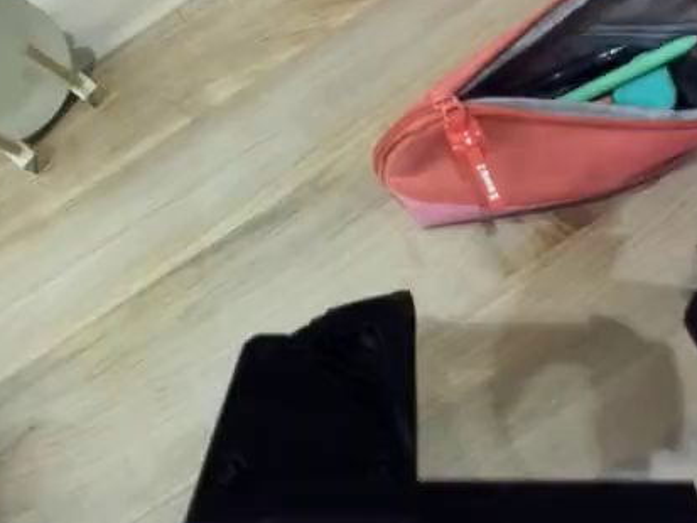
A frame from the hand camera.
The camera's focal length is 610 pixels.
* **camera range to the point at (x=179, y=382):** 17.6 inches
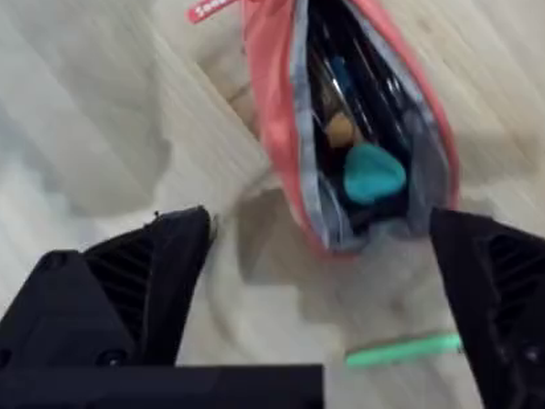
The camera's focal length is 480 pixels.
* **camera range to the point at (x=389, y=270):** 14.0 inches
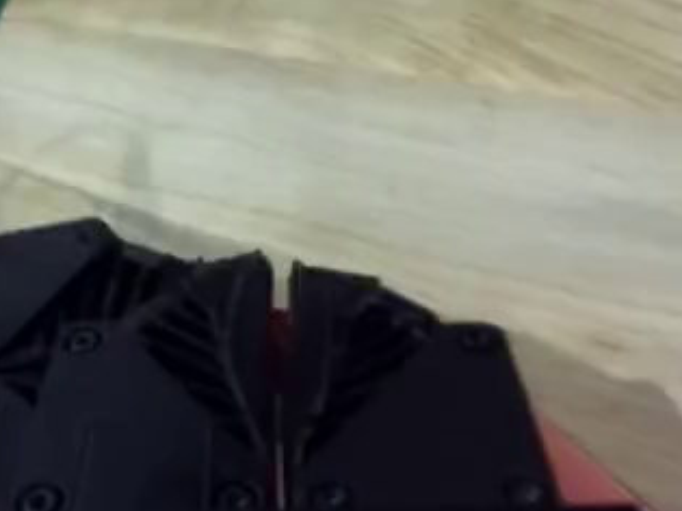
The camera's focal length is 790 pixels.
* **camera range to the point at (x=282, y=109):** 14.4 inches
